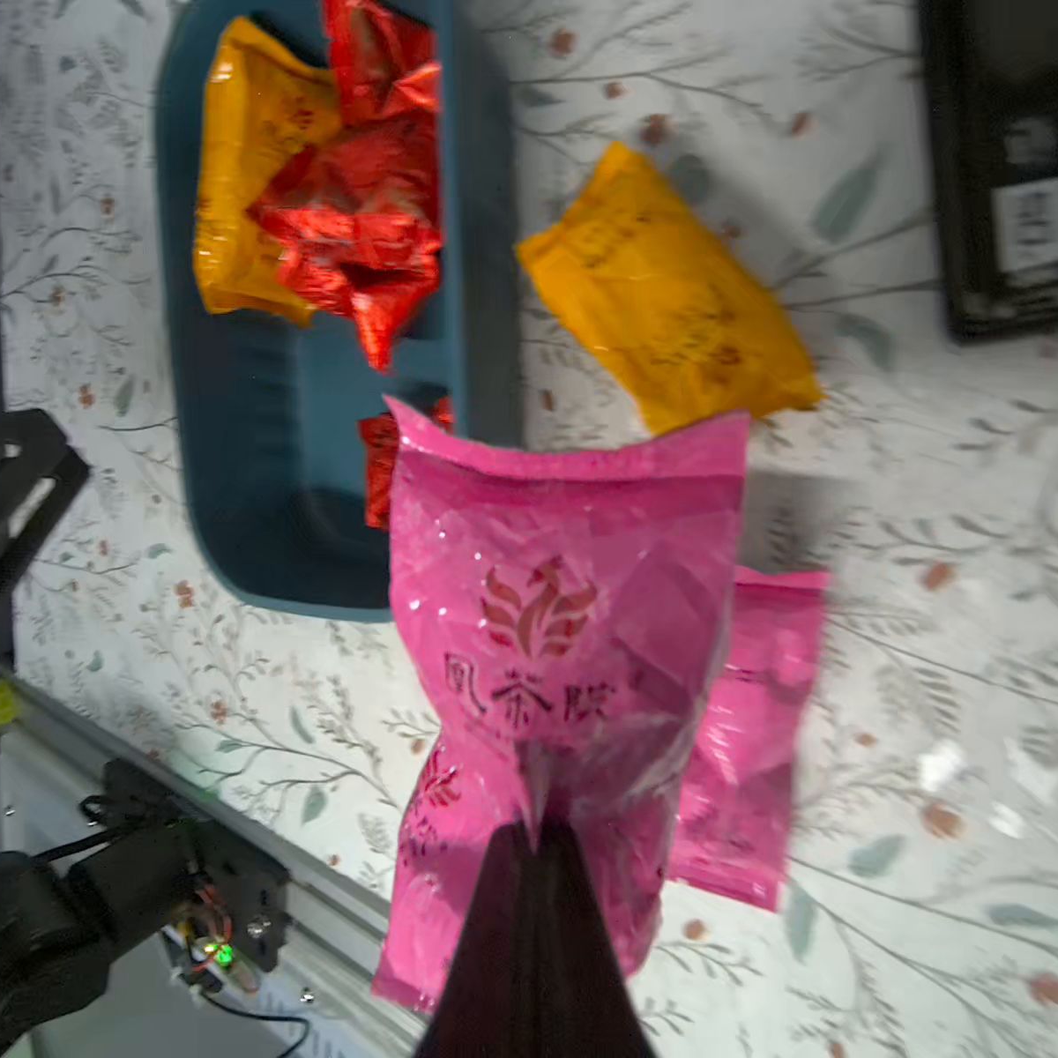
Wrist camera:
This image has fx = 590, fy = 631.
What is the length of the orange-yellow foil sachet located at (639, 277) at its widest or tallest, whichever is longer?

98 mm.

